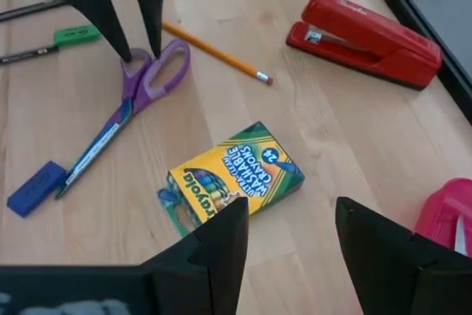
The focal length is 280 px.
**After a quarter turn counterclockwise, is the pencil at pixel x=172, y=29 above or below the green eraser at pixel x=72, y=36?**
Above

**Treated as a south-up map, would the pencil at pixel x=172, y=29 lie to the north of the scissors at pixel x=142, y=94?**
No

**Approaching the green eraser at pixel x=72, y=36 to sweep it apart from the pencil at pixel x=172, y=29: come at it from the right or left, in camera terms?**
Right

